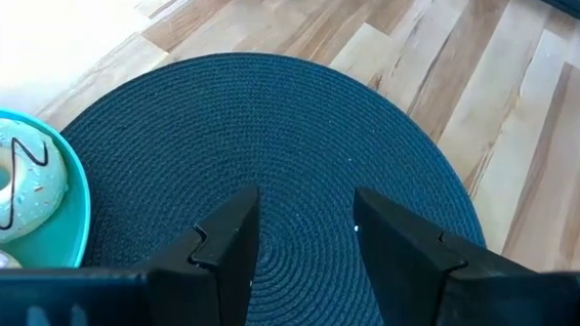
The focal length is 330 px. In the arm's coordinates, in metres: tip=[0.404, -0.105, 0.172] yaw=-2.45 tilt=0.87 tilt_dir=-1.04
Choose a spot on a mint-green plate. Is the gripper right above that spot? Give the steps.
Mint-green plate: at (49, 248)
Where the gripper would land: (256, 275)
Error right in the image ≈ -0.150 m
Error up in the image ≈ 0.014 m
Image right, in the arm's axes = (cos(yaw), sin(yaw)) = (cos(-2.45), sin(-2.45)) = (-0.770, -0.638)
Image up, in the arm's axes = (-sin(yaw), cos(yaw)) = (0.638, -0.770)
Move = error right × image right + error up × image up = -0.150 × (-0.770, -0.638) + 0.014 × (0.638, -0.770) = (0.124, 0.085) m
New position = tip + move = (0.404, -0.105) + (0.124, 0.085) = (0.528, -0.020) m
Length of the move = √(0.124² + 0.085²) = 0.150 m
Lined up (within 0.02 m)? 0.150 ≥ 0.02, so no
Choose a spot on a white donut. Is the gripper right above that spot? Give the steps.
White donut: at (4, 151)
Where the gripper would land: (256, 275)
Error right in the image ≈ -0.182 m
Error up in the image ≈ 0.070 m
Image right, in the arm's axes = (cos(yaw), sin(yaw)) = (cos(-2.45), sin(-2.45)) = (-0.770, -0.638)
Image up, in the arm's axes = (-sin(yaw), cos(yaw)) = (0.638, -0.770)
Move = error right × image right + error up × image up = -0.182 × (-0.770, -0.638) + 0.070 × (0.638, -0.770) = (0.185, 0.062) m
New position = tip + move = (0.404, -0.105) + (0.185, 0.062) = (0.589, -0.043) m
Length of the move = √(0.185² + 0.062²) = 0.195 m
Lined up (within 0.02 m)? 0.195 ≥ 0.02, so no
